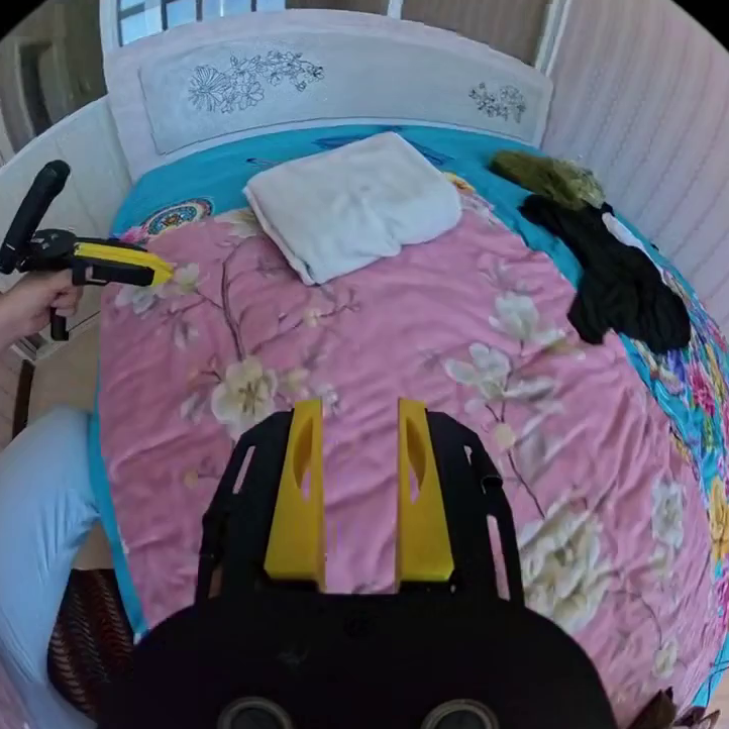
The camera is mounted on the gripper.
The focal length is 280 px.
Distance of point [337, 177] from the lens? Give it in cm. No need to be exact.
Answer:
38
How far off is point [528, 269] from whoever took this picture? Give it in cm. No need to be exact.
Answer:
44
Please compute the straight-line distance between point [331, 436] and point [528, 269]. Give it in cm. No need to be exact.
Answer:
44
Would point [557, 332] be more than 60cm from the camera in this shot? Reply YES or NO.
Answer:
NO
